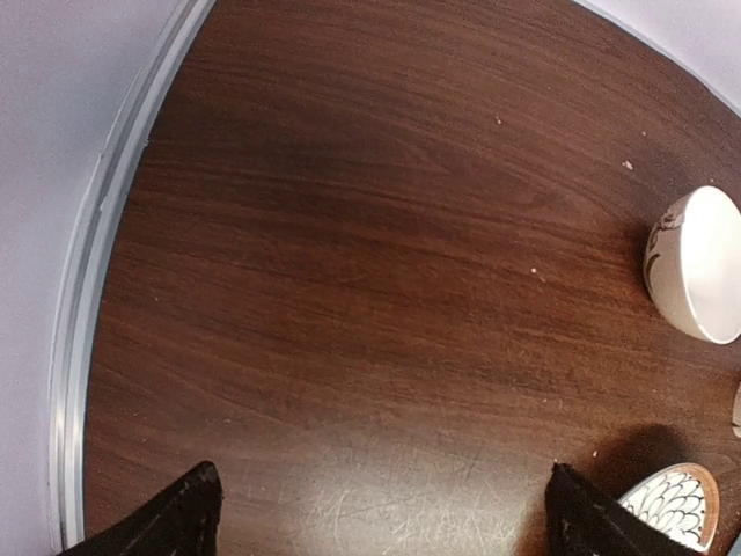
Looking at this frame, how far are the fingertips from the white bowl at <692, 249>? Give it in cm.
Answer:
around 32 cm
